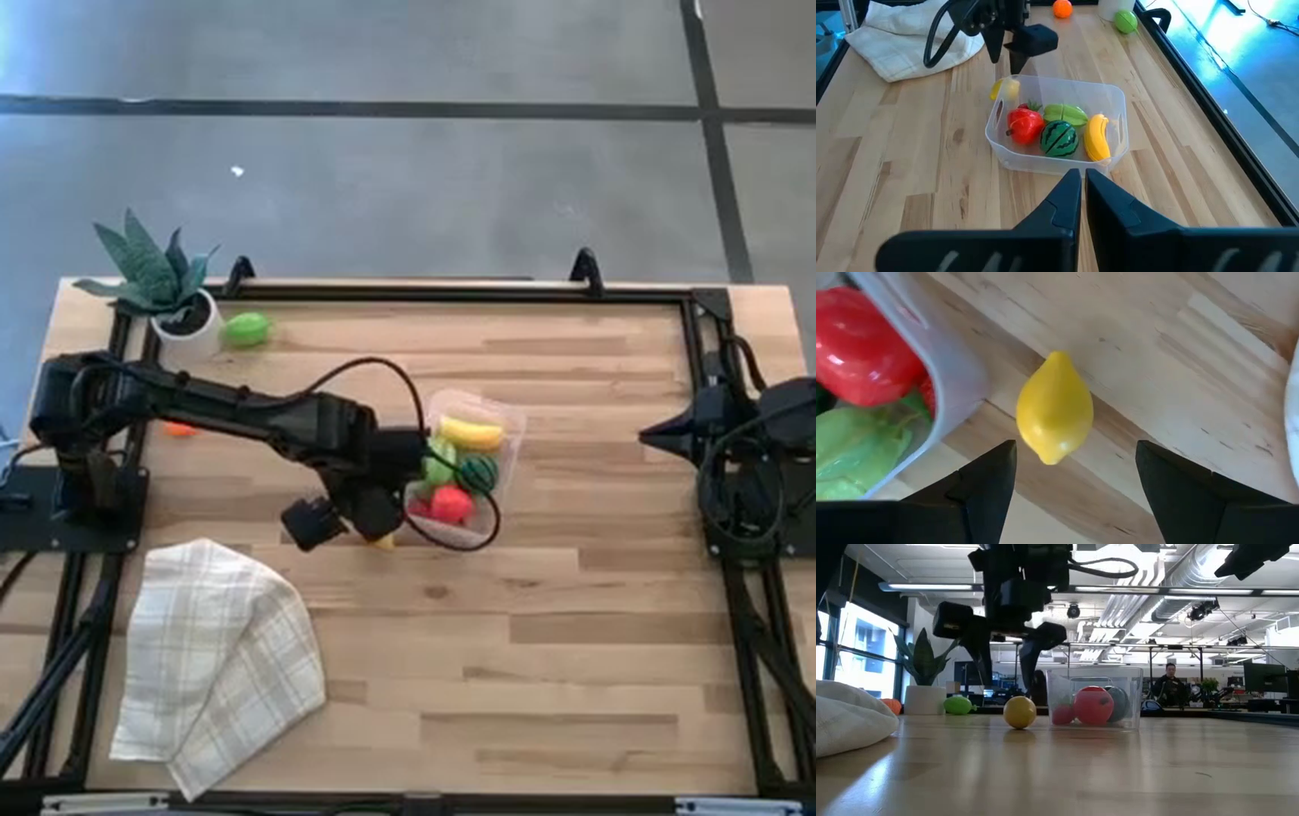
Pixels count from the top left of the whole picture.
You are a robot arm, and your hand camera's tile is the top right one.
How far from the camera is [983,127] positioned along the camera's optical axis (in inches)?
17.29

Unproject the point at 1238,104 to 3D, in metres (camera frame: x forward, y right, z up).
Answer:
(2.100, 1.520, 0.282)

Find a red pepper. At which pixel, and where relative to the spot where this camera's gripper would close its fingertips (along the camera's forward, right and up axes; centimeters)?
[1023, 123], offset (27.5, -7.1, 3.9)

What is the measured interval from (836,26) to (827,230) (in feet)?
1.793

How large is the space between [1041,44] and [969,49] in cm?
27.0

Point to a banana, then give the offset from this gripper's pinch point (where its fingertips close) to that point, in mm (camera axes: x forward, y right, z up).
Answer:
[1097,137], offset (281, 45, 17)

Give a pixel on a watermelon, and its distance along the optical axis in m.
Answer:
[1060,139], 0.376 m

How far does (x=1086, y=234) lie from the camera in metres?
0.338

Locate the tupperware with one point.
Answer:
(1113, 98)

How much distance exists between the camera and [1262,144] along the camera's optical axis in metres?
1.832

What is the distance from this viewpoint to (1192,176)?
407 millimetres

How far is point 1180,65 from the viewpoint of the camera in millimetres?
574

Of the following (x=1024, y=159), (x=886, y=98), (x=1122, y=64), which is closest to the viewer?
(x=1024, y=159)

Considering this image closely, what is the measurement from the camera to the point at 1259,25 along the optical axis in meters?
2.988

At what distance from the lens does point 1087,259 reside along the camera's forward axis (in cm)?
31.8

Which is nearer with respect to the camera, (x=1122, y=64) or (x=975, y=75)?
(x=975, y=75)

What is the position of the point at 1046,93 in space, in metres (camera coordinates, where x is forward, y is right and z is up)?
(0.444, -0.030, 0.078)

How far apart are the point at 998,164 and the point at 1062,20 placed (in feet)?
1.615

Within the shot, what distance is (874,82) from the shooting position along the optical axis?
48.9 centimetres

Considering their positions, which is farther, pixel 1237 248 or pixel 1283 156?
pixel 1283 156

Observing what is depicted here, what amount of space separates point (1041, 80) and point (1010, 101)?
0.212 ft
